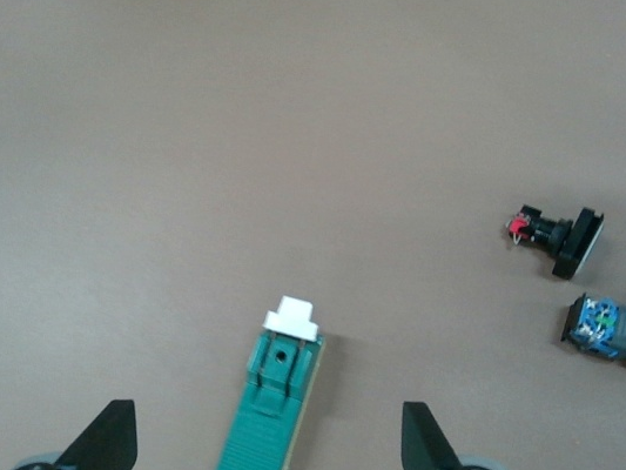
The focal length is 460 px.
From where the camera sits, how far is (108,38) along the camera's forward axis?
565 mm

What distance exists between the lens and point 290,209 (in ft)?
1.41

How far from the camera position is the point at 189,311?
0.39 meters

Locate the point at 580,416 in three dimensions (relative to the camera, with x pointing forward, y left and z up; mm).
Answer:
(330, -195, -133)

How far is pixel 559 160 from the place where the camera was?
43.2 centimetres

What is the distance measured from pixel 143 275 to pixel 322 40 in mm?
330

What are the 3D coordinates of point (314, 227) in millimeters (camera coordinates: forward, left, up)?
(420, -1, 7)

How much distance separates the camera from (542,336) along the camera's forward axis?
0.36 metres

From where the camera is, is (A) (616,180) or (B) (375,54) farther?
(B) (375,54)

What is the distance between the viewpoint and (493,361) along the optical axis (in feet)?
1.16

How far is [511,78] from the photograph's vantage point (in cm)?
48.1

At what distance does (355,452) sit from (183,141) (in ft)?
1.12

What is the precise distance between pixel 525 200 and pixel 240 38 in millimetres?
365

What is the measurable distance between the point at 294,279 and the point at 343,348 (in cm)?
7.4

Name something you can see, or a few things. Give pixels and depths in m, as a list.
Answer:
- switch (273, 410): 0.317 m

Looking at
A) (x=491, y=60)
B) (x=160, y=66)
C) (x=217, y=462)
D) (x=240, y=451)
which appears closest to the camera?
(x=240, y=451)

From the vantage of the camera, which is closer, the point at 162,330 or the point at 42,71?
the point at 162,330

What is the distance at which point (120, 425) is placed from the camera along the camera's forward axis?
5.30 inches
